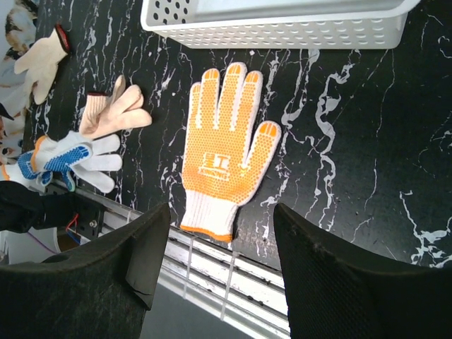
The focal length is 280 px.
### Which direction, left or right, is a sideways-moving arm going if it passes over the orange-dotted glove at 226,155 before the small tan glove at 113,109?
left

### With pixel x growing to the right, is the small tan glove at 113,109's x-coordinate larger or smaller than the gripper's in the camera image?
smaller

